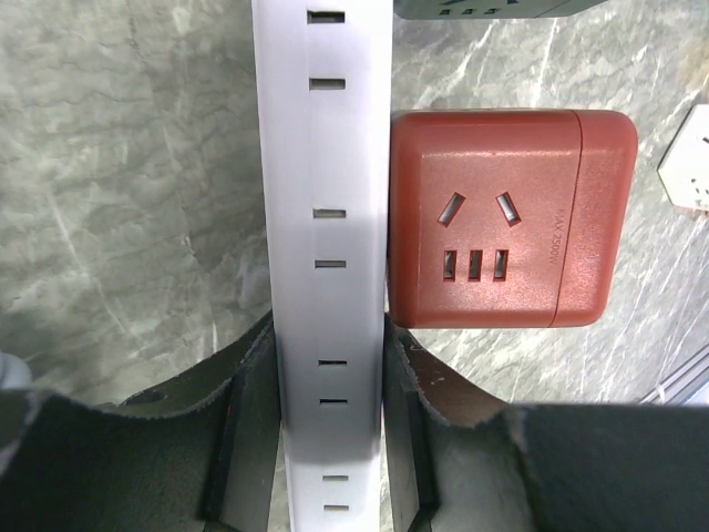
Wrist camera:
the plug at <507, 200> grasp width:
5.6 centimeters
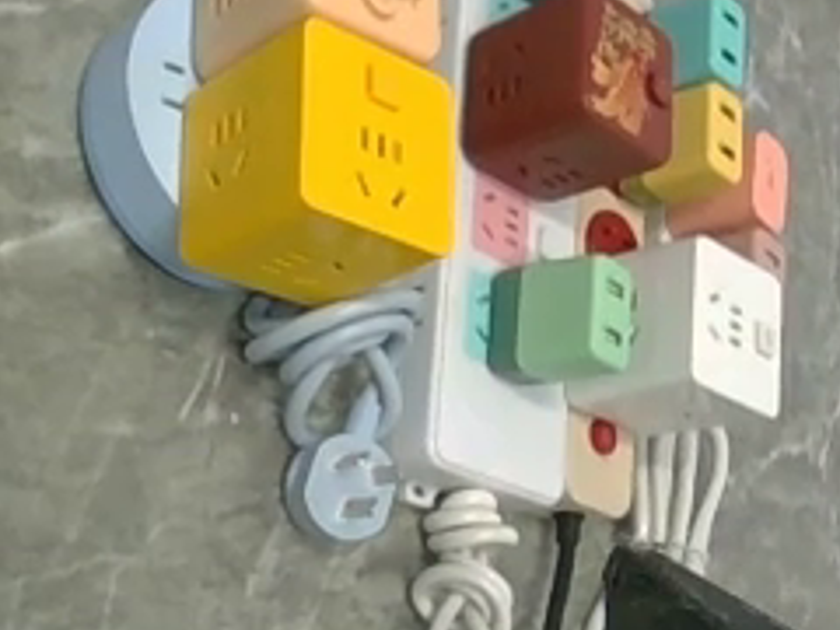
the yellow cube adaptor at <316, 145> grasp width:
8.0 centimeters
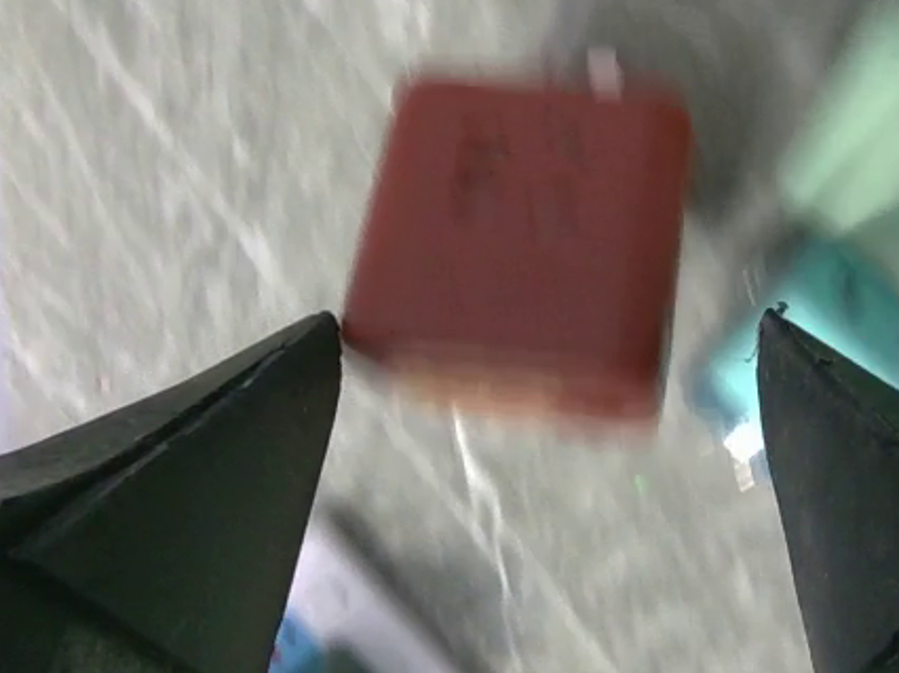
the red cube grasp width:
5.4 centimeters
